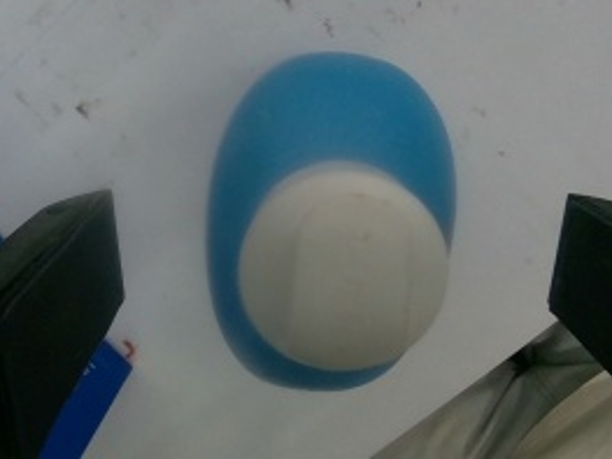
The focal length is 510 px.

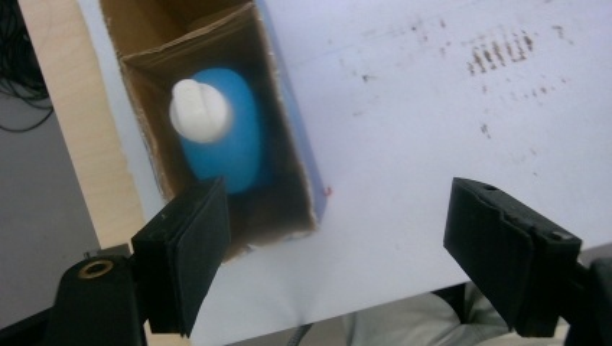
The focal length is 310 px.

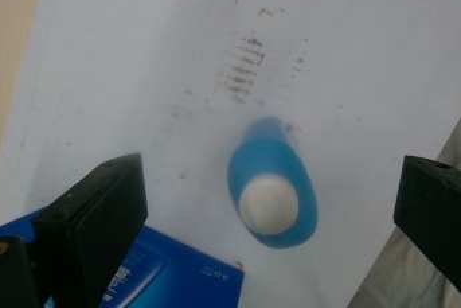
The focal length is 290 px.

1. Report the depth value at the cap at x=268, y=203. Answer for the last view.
Somewhere near 0.153 m.
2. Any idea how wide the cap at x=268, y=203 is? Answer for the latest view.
Looks like 0.031 m.
